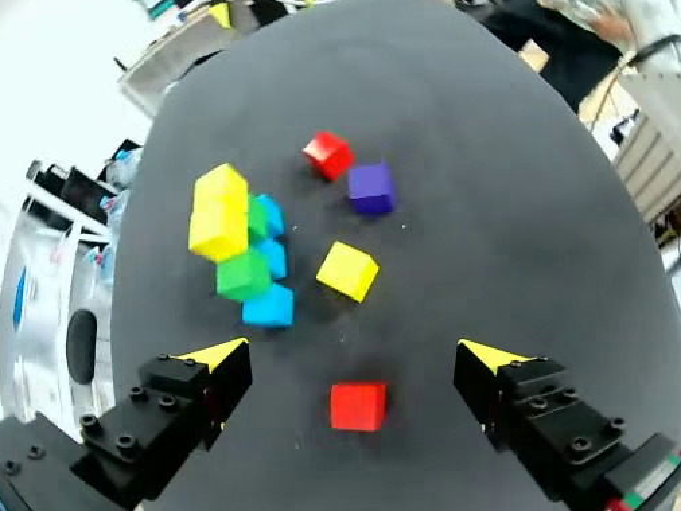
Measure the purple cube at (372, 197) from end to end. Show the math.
True size: about 4.4 cm
Edge pixels: (367, 164), (375, 216)
Size in pixels = sqrt((375 - 367)^2 + (216 - 164)^2) = 53 px
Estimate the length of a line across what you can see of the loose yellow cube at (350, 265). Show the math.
True size: about 3.3 cm
Edge pixels: (337, 292), (359, 250)
Size in pixels = sqrt((359 - 337)^2 + (292 - 250)^2) = 47 px
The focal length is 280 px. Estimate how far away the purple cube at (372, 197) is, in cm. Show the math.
Depth = focal length * true size / size in pixels = 280 * 4.4 / 53 = 23.2 cm
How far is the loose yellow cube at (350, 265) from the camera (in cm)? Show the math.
Depth = focal length * true size / size in pixels = 280 * 3.3 / 47 = 19.7 cm
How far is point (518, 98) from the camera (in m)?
0.243
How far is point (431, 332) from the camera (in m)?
0.192
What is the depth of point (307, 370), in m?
0.209
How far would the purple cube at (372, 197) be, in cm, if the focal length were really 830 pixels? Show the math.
Depth = focal length * true size / size in pixels = 830 * 4.4 / 53 = 68.9 cm
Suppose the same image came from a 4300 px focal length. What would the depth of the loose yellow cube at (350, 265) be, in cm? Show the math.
Depth = focal length * true size / size in pixels = 4300 * 3.3 / 47 = 301.9 cm
